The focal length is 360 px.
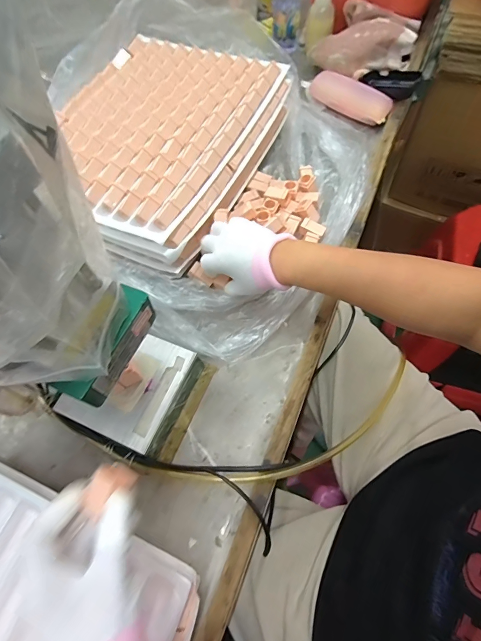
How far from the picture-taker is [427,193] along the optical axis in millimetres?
903

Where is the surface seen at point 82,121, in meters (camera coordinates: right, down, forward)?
(-0.239, -0.302, 0.540)

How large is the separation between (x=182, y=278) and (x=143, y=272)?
51 millimetres

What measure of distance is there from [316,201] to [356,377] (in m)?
0.276

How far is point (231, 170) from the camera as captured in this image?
1.667 ft

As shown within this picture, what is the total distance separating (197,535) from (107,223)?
38.7cm

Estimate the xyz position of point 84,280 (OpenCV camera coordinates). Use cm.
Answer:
(-11.1, -2.8, 25.3)

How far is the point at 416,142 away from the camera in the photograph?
2.666 feet

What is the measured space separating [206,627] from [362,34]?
89.5 centimetres

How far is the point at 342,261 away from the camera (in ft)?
1.248

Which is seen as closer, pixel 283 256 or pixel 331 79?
pixel 283 256

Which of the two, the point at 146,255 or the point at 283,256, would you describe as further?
the point at 146,255

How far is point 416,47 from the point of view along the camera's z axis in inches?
27.93

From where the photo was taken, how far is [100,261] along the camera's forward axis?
44.7 centimetres

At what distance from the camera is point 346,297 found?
1.287ft

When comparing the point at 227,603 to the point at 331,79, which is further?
the point at 331,79

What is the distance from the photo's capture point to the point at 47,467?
16.53 inches

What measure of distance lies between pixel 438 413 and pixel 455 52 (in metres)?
0.642

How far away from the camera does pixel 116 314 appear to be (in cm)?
26.6

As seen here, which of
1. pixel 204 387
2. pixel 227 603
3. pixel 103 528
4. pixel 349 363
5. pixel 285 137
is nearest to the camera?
pixel 103 528

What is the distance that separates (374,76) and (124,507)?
0.782 meters

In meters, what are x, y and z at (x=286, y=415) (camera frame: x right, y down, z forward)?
(0.052, 0.106, 0.399)

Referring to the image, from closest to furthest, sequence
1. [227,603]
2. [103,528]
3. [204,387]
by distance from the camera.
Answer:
[103,528]
[227,603]
[204,387]
